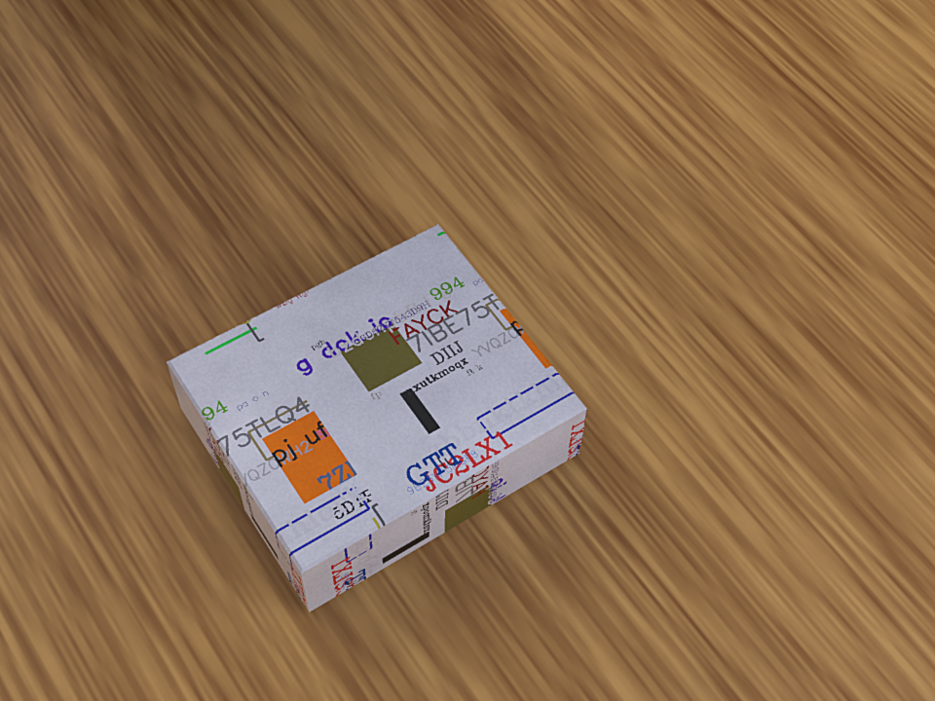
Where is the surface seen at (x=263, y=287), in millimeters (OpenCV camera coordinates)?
(-61, -19, 417)

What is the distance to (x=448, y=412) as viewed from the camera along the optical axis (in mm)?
364

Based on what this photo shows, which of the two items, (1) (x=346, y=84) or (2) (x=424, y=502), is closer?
(2) (x=424, y=502)

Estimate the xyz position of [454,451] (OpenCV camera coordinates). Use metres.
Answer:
(-0.003, 0.026, 0.358)

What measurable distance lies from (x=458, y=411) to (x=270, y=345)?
54 millimetres

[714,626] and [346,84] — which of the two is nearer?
[714,626]

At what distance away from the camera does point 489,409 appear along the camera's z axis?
0.365 metres

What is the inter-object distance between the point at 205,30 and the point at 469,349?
0.171 m

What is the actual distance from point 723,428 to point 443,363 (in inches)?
3.26

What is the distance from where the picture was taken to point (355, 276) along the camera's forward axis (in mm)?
387

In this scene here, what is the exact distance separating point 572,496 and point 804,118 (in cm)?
16.0

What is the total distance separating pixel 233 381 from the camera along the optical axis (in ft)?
1.209

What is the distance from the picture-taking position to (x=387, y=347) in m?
0.375

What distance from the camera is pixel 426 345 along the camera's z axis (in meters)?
0.375

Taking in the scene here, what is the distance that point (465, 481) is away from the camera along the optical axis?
0.356m

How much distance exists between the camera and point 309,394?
36.7cm

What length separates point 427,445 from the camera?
14.13 inches

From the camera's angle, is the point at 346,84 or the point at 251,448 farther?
the point at 346,84

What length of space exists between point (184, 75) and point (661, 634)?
241 mm

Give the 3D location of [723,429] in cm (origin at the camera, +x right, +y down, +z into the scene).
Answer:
(7.2, 2.2, 39.3)

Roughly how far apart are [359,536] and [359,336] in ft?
0.193
